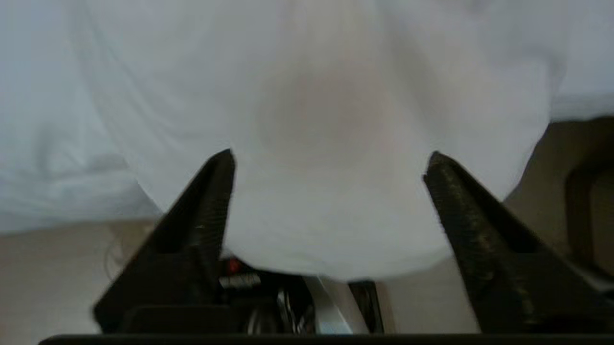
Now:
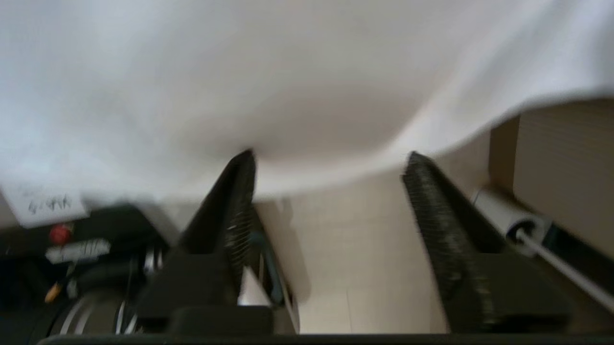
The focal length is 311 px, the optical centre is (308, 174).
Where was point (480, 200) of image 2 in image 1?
hidden
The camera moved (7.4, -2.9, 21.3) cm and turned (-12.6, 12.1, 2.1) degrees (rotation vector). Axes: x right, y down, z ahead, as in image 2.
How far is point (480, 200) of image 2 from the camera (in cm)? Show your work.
Match in image 1: hidden, so can't triangulate
Depth ~ 79.1 cm
